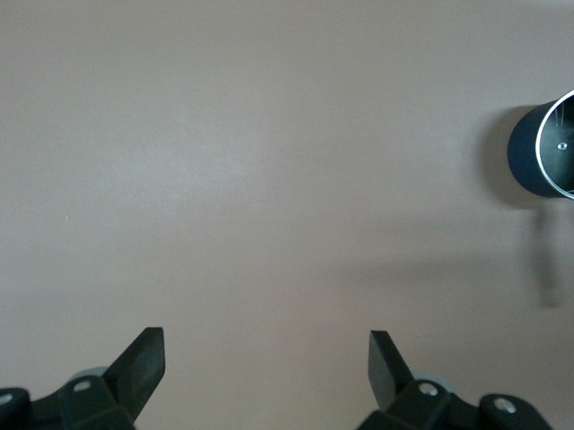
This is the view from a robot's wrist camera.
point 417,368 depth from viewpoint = 63 cm
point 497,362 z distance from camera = 62 cm
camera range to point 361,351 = 63 cm
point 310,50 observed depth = 60 cm
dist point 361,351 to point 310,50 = 54 cm
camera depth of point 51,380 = 67 cm
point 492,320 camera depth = 62 cm
